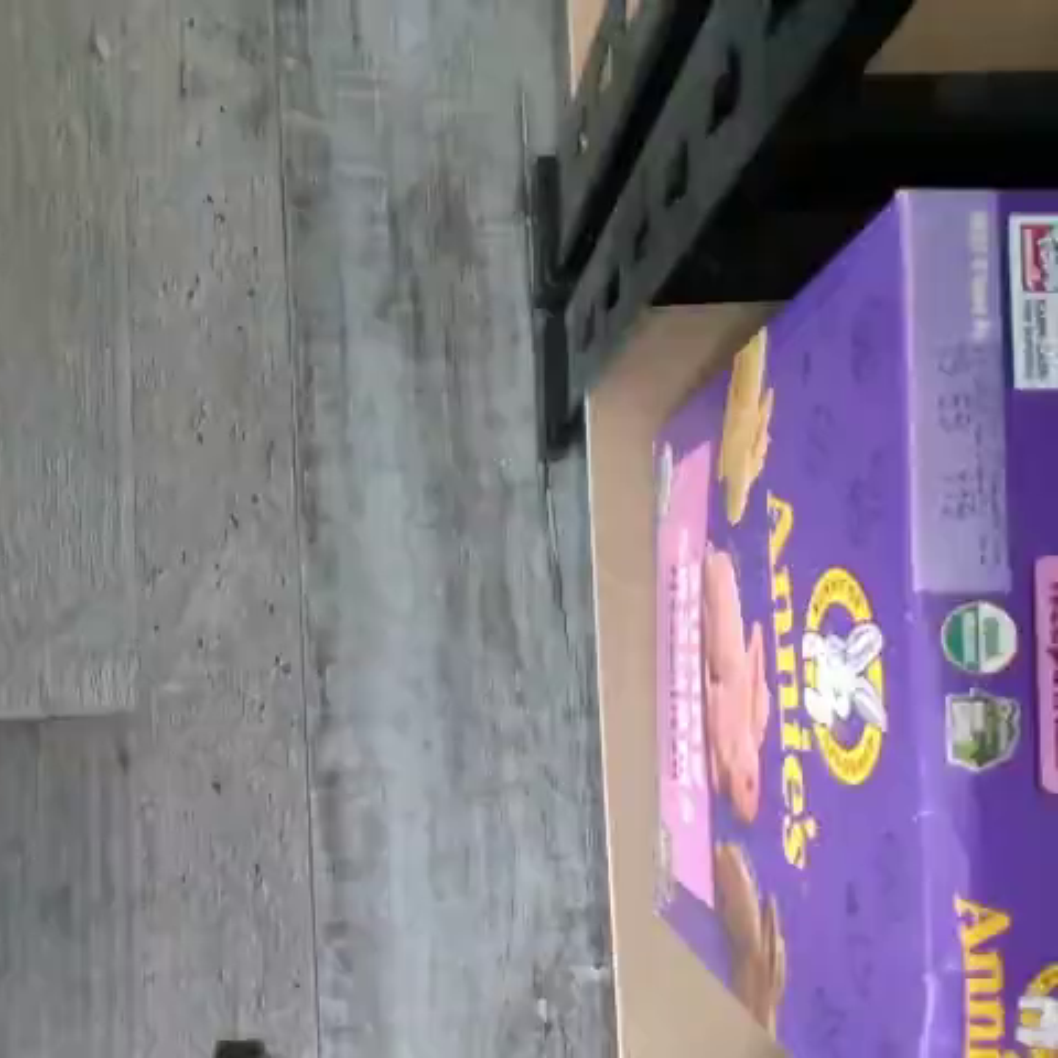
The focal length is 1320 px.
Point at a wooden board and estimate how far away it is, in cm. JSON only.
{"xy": [457, 838], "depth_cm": 44.5}
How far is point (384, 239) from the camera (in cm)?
47.0
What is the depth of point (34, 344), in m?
0.465
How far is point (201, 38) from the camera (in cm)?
48.0
